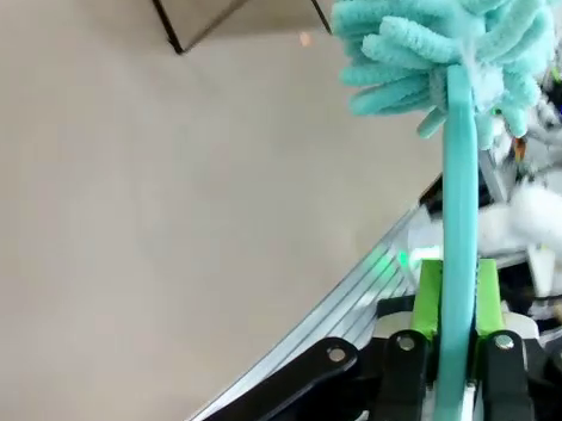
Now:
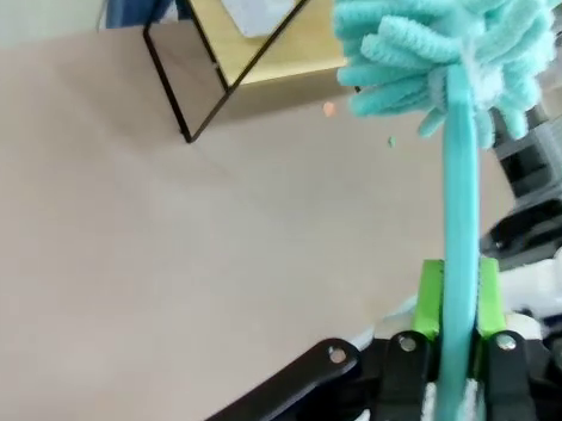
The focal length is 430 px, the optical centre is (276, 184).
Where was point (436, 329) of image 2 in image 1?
on the gripper
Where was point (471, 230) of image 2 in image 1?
on the gripper
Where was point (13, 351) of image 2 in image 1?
[20, 278]
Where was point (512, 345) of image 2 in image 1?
on the gripper
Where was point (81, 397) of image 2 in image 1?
[99, 333]
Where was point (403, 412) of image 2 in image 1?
on the gripper
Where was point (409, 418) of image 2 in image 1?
on the gripper
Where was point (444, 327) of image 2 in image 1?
on the gripper
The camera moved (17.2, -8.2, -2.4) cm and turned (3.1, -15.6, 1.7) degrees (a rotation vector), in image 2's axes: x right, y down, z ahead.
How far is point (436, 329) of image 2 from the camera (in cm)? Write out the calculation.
In image 1: it moves with the camera, so can't triangulate
Depth by eye: about 11.1 cm
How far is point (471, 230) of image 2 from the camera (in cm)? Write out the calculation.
In image 1: it moves with the camera, so can't triangulate
Depth by eye: about 11.3 cm
